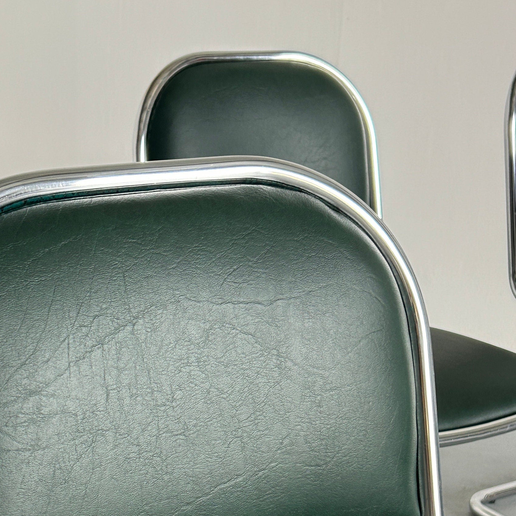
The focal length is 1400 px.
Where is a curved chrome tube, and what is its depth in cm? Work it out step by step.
Position in the image: (265, 58)
Edges: (153, 80), (374, 126)
Size in pixels = √((374 - 153)² + (126 - 80)²) = 226 px
Real size ≈ 33.6 cm
Depth = focal length · real size / size in pixels = 1400 · 33.6 / 226 = 208.1 cm
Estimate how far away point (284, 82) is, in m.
2.089
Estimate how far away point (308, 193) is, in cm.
129.5
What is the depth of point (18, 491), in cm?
121.8
